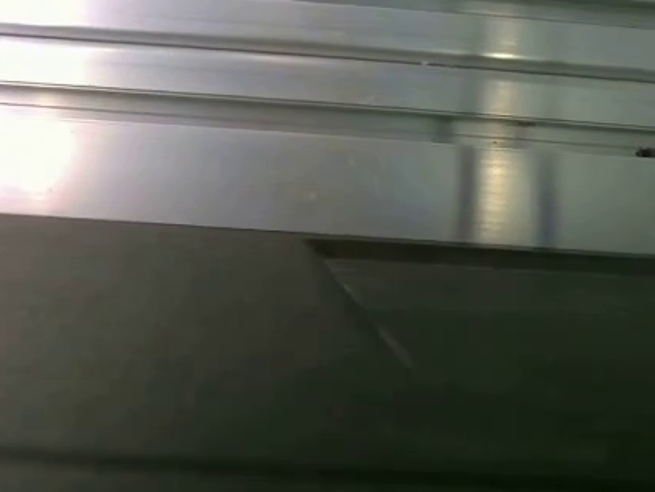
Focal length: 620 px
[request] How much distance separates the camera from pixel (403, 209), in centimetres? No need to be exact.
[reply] The camera is 21 centimetres from pixel (403, 209).
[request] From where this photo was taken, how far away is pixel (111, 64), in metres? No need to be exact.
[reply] Maybe 0.19 metres.
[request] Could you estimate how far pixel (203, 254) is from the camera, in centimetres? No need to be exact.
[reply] 17 centimetres.
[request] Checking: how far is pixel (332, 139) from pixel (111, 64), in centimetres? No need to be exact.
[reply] I'd say 8 centimetres.
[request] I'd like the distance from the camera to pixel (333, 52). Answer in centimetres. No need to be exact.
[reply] Around 20 centimetres.
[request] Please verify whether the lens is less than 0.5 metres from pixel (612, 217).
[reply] Yes.
